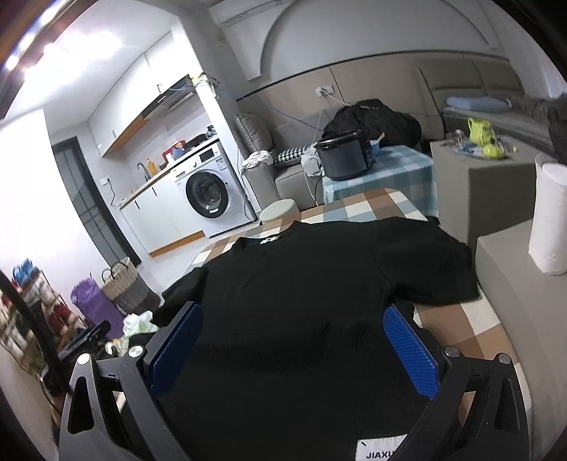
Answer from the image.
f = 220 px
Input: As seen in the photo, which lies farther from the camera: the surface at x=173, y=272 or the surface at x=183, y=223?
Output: The surface at x=183, y=223.
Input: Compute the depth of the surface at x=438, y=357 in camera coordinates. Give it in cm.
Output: 6 cm.
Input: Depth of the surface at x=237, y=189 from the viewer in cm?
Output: 221 cm.
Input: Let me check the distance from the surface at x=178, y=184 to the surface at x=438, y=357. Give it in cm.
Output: 265 cm.
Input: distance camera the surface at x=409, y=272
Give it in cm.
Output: 31 cm.
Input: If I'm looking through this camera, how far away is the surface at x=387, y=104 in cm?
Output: 222 cm.
